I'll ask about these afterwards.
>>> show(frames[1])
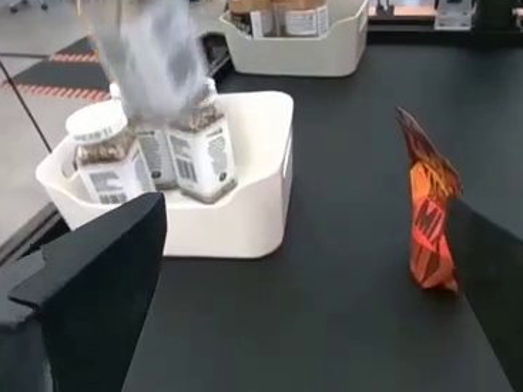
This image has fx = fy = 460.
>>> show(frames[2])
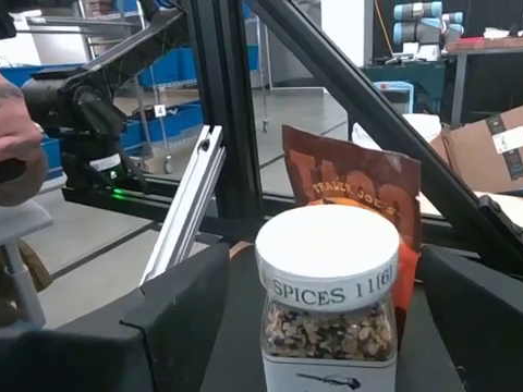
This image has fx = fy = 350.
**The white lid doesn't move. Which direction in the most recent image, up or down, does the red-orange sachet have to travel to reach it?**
down

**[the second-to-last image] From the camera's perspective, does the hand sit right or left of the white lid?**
right

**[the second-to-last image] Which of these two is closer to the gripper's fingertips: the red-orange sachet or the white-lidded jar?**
the red-orange sachet

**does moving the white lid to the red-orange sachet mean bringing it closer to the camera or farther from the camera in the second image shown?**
farther

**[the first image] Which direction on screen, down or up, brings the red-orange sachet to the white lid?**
up

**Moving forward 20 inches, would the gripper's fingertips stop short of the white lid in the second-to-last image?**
no

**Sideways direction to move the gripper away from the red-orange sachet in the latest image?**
left

